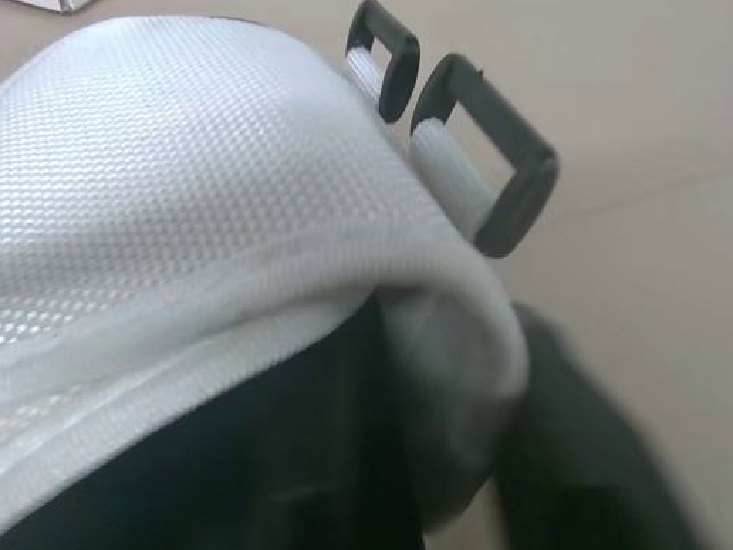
Q: In this picture, how far from the camera is the spot at pixel (185, 247)? Tell me briefly.
A: 6.5 cm from the camera.
Q: Pick the nearer of the spot at pixel (246, 57) and the spot at pixel (266, 343). Tell me briefly.
A: The spot at pixel (266, 343) is in front.
Q: I'd like the distance from the camera to the spot at pixel (245, 114). Tell me briefly.
A: About 7.4 cm.
Q: Guess how far the spot at pixel (43, 527) is from the lens. Tell me briefly.
A: It's about 6.9 cm away.
